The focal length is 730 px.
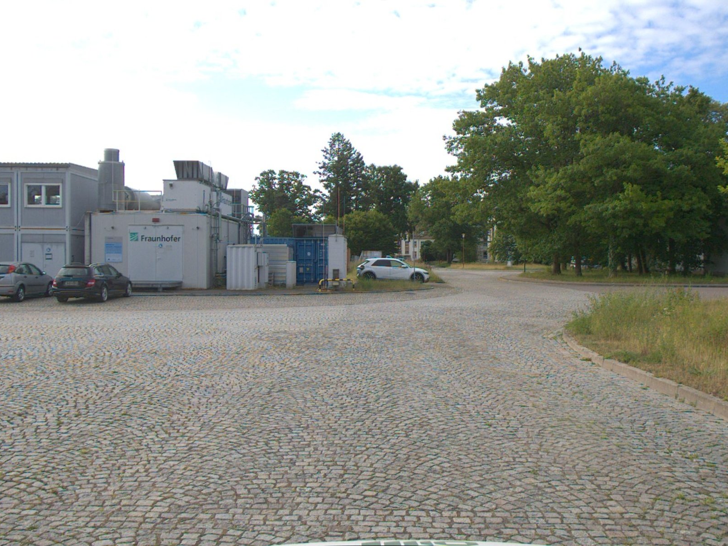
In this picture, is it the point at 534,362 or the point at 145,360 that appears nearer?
the point at 145,360

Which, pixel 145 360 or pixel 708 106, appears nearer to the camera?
pixel 145 360

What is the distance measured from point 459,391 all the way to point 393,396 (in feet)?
2.91

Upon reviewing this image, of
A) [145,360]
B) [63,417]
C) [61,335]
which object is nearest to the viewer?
[63,417]

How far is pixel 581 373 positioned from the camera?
429 inches

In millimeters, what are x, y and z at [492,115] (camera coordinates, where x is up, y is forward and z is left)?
(12470, 60811, -10647)

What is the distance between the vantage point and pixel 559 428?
692cm

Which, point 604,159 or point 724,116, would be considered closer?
point 604,159

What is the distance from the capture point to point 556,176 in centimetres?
4848

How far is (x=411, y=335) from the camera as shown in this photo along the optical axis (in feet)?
53.0

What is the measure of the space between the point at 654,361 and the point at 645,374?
1.02m

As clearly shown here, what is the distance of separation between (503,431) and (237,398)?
3.22 meters

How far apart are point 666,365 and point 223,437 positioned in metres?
7.18

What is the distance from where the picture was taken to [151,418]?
288 inches

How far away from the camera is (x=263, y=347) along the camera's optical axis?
13.1 m

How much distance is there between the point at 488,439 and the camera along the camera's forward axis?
21.6 ft

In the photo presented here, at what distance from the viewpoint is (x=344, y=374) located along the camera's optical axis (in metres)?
10.2

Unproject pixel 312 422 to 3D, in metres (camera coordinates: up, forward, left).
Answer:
(-1.40, 7.23, 0.50)

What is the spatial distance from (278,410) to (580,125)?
45.4 metres

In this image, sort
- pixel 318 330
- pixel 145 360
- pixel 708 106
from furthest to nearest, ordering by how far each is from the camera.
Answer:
1. pixel 708 106
2. pixel 318 330
3. pixel 145 360

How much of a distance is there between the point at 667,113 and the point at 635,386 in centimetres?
4335

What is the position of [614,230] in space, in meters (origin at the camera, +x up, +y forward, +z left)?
(2.84, 50.77, -17.43)

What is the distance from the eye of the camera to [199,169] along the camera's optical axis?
37206 mm
